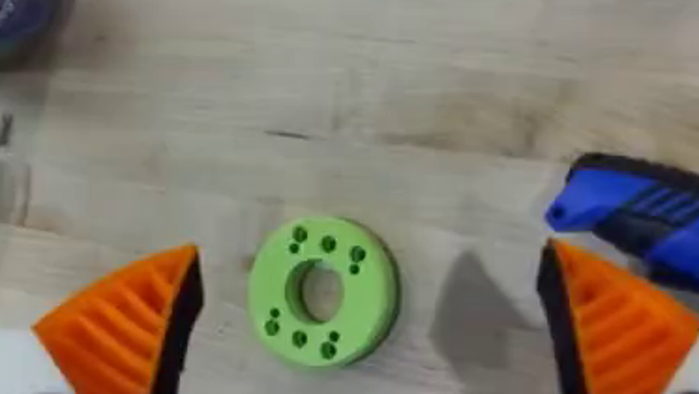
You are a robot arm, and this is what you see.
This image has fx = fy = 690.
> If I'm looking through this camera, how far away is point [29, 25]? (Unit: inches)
20.0 inches
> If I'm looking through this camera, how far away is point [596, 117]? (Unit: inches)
14.6 inches
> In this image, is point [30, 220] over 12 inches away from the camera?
yep
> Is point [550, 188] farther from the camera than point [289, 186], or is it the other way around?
point [289, 186]
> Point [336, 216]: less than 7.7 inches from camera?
nope
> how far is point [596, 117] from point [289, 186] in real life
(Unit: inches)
7.3 inches
